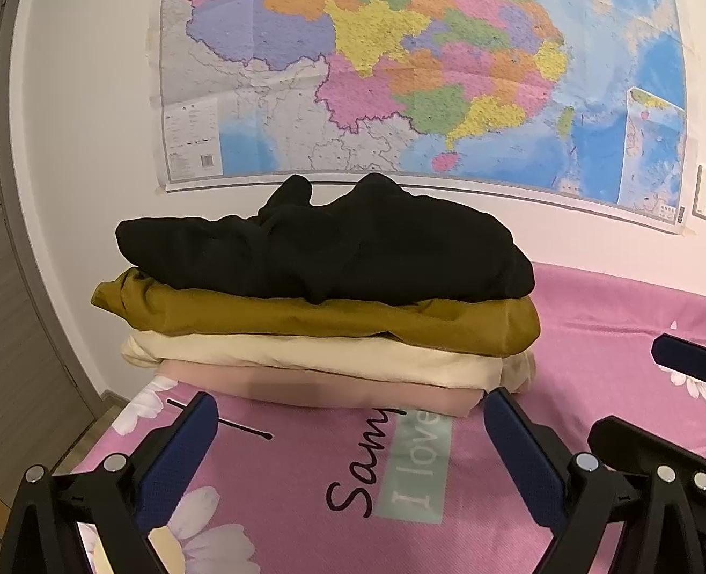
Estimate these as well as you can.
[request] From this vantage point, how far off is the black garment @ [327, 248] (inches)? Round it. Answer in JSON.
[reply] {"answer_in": 10}
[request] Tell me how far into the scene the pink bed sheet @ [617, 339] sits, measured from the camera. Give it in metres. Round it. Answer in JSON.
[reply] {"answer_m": 0.34}
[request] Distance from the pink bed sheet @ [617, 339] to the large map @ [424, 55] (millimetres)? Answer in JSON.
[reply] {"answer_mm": 456}
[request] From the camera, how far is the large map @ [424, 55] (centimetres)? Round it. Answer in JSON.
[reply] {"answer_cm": 35}
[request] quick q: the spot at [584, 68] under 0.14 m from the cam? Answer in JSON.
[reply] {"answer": false}
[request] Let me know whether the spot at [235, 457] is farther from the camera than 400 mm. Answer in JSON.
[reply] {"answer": false}
